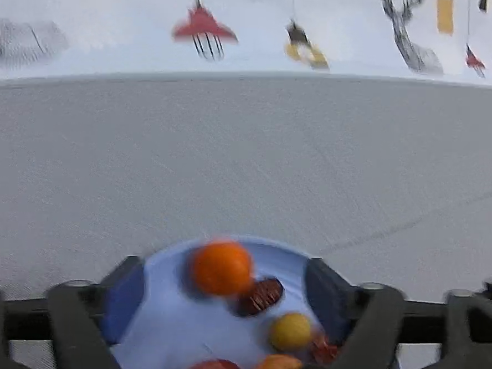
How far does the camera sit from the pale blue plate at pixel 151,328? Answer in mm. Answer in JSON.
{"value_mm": 227}
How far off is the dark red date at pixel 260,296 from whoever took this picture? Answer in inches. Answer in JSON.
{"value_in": 10}
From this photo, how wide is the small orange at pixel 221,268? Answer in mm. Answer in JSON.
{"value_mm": 40}
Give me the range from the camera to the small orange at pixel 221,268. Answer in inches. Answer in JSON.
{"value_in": 9}
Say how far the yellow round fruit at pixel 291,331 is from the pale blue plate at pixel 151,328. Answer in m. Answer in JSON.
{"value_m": 0.08}
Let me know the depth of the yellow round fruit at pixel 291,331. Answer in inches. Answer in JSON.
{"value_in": 9}
